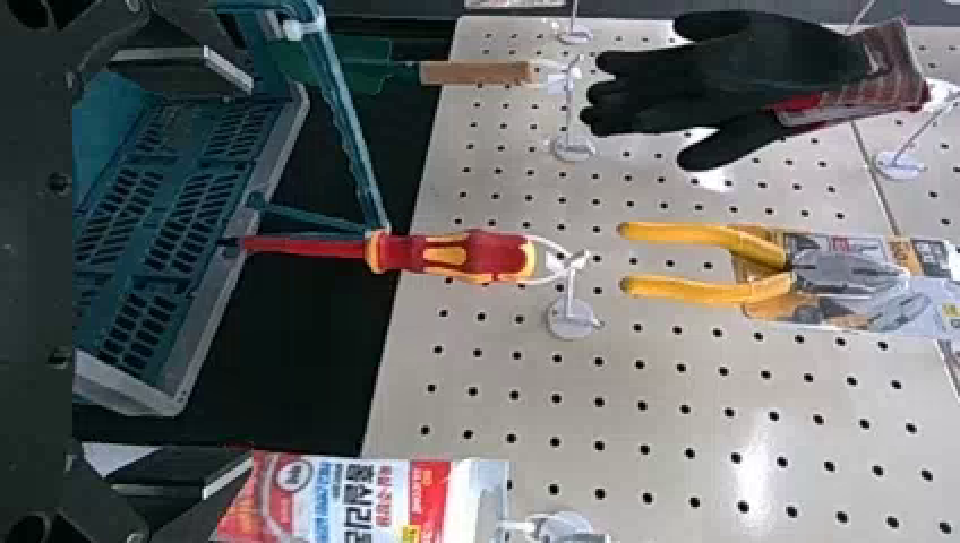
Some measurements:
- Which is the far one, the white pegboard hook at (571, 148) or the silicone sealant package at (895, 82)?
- The white pegboard hook.
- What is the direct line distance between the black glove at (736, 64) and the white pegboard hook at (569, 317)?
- ~22.0 centimetres.
